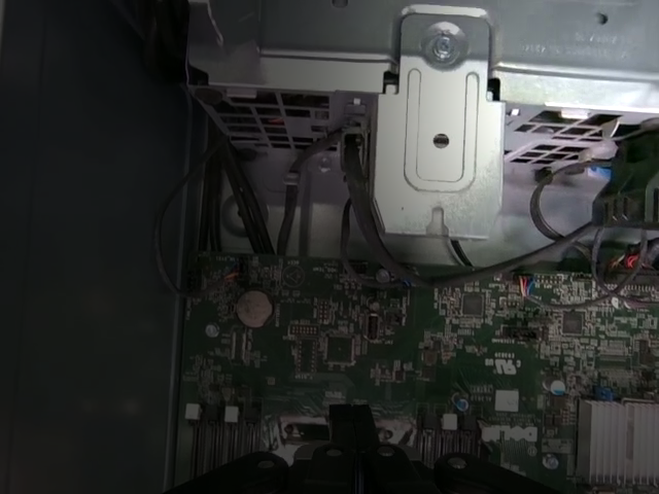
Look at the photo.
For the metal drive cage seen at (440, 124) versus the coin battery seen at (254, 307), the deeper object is the coin battery.
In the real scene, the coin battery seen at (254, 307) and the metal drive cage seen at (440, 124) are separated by thirteen centimetres, point to point.
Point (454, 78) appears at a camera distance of fifteen centimetres.
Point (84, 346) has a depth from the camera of fourteen centimetres.
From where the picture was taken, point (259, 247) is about twenty-four centimetres away.
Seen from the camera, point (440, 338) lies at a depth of twenty-three centimetres.
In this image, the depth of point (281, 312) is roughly twenty-three centimetres.
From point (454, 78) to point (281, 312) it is fifteen centimetres.
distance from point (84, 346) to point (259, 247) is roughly twelve centimetres
